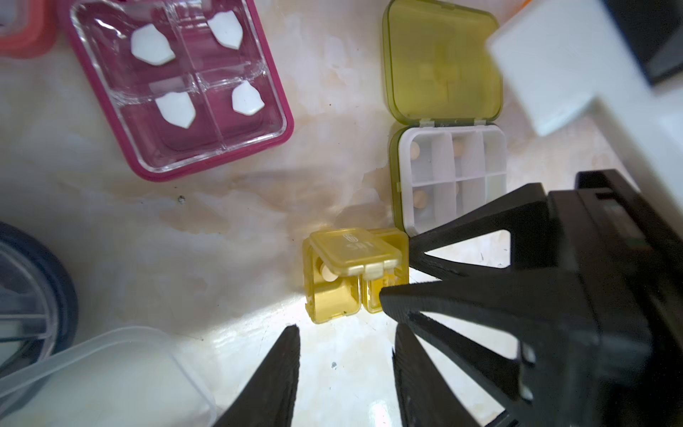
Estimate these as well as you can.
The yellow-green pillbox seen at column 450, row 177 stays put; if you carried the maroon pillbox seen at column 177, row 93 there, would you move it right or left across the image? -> right
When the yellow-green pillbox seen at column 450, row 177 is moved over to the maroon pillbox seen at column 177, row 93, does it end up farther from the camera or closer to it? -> closer
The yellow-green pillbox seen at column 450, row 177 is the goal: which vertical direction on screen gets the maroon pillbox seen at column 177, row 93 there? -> down
